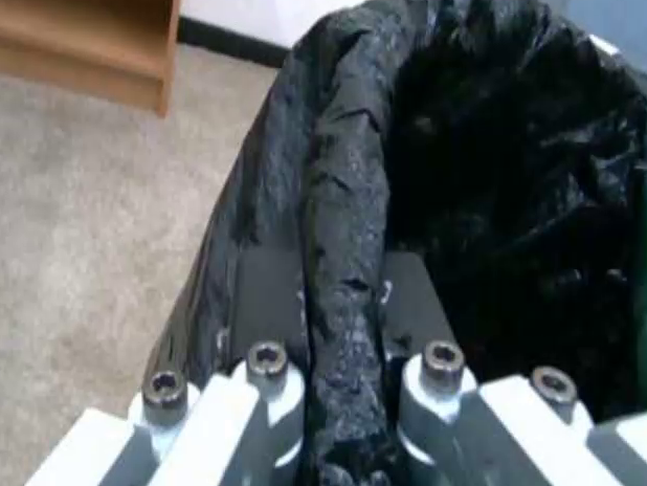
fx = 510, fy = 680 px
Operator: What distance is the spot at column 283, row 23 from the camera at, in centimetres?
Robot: The spot at column 283, row 23 sits about 121.9 centimetres away.
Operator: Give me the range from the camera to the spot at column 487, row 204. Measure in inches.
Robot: Somewhere near 8.7 inches.
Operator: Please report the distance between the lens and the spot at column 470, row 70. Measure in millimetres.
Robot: About 188 millimetres from the camera.
